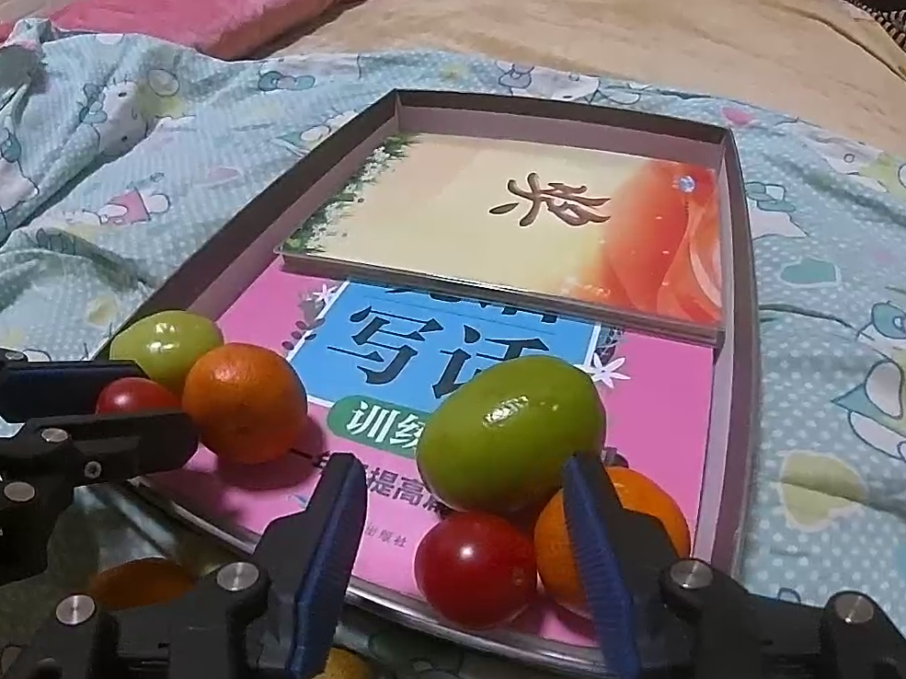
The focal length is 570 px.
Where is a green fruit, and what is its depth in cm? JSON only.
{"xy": [498, 443], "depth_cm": 14.3}
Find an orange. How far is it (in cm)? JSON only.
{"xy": [243, 397], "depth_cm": 16.2}
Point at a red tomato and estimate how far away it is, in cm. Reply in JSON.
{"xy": [473, 563], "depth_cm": 12.7}
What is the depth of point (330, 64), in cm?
44.9
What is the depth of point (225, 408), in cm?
16.1
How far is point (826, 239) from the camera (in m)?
0.263
